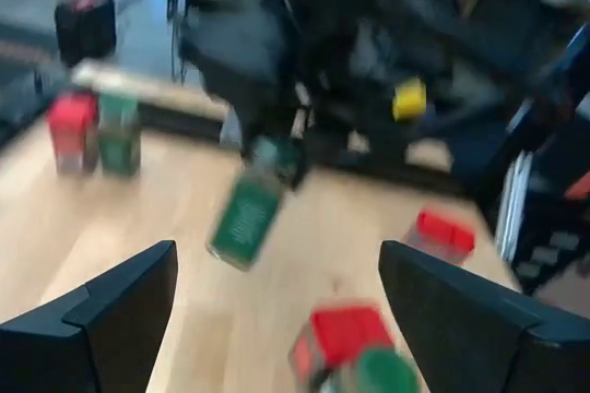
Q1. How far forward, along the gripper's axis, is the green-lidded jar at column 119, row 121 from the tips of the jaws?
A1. 33.1 centimeters more.

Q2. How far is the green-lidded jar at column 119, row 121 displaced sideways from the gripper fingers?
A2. It comes to 16.2 centimeters left.

